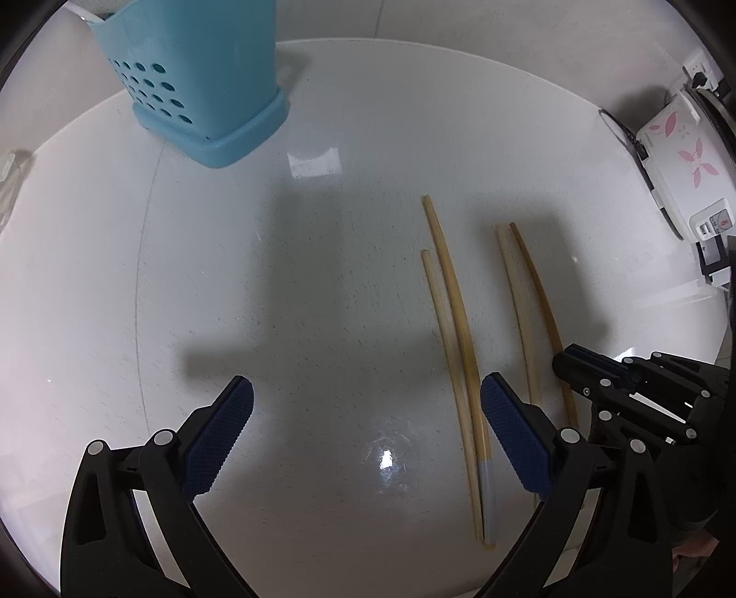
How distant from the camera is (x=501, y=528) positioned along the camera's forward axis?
5.17 inches

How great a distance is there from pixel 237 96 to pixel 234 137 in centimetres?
3.0

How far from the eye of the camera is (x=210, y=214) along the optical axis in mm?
151

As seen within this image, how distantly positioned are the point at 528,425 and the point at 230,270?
157 mm

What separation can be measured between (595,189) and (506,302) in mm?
206

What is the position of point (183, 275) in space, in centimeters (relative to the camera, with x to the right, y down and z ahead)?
(-10.7, -1.6, 14.2)

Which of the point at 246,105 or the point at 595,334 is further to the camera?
the point at 595,334

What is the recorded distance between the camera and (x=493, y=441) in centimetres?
14.5

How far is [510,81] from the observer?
0.233m

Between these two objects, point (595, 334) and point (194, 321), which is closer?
point (194, 321)

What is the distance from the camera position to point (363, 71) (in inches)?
7.75

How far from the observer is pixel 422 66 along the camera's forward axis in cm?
21.1

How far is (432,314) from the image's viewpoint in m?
0.156

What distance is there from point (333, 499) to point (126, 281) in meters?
0.183

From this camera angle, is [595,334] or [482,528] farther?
[595,334]

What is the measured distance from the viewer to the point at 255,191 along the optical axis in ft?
0.519

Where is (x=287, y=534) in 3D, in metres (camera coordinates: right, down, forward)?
(-0.044, 0.134, 0.118)

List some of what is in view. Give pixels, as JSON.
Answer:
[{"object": "holder", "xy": [192, 82]}, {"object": "white appliance", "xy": [686, 166]}]
